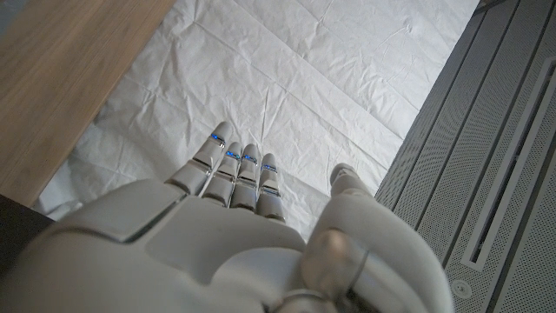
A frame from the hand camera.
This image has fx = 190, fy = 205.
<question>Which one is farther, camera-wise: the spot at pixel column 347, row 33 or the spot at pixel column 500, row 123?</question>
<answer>the spot at pixel column 500, row 123</answer>
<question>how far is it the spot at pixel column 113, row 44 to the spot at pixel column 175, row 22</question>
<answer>around 17.0cm</answer>
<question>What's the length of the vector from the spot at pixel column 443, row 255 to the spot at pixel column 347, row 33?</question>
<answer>around 117.5cm</answer>
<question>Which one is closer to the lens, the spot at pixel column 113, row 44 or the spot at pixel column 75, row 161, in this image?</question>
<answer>the spot at pixel column 113, row 44</answer>
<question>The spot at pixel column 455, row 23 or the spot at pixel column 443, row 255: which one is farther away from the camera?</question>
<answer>the spot at pixel column 443, row 255</answer>
